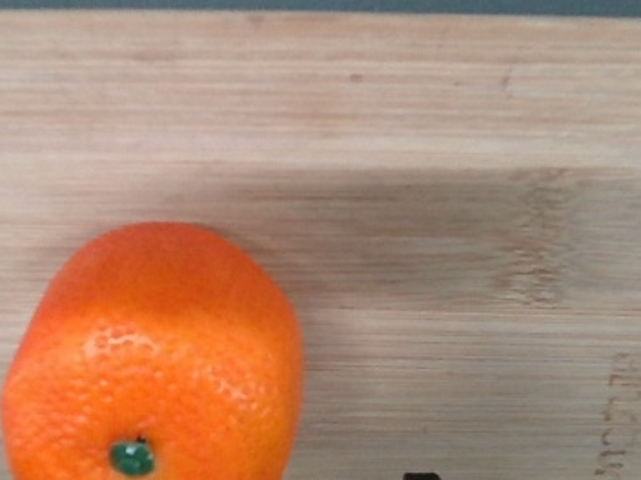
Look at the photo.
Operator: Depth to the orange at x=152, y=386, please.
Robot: Maybe 129 mm.
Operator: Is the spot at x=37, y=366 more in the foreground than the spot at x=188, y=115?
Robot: yes
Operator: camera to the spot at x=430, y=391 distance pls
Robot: About 197 mm.
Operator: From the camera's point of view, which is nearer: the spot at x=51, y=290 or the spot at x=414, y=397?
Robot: Pretty sure it's the spot at x=51, y=290.
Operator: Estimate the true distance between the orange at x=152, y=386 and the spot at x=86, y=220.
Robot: I'd say 63 mm.
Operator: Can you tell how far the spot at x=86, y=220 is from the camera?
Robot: 175 mm from the camera.
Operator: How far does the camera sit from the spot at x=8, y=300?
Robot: It's 179 mm away.
